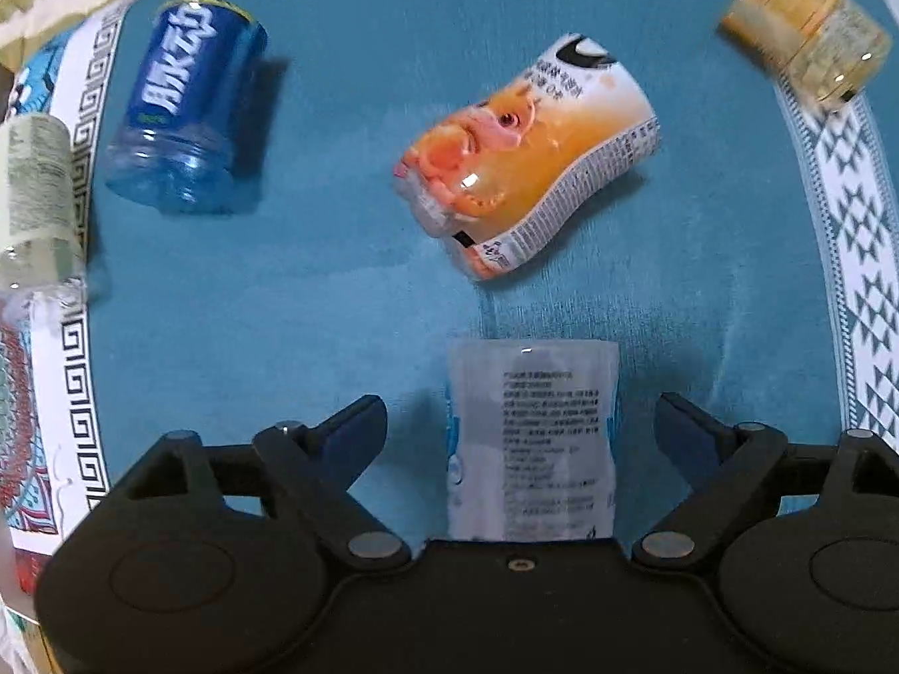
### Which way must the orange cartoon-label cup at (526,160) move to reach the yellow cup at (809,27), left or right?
right

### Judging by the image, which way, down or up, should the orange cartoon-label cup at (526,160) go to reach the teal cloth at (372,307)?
down

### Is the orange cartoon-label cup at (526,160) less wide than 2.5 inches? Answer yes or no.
yes

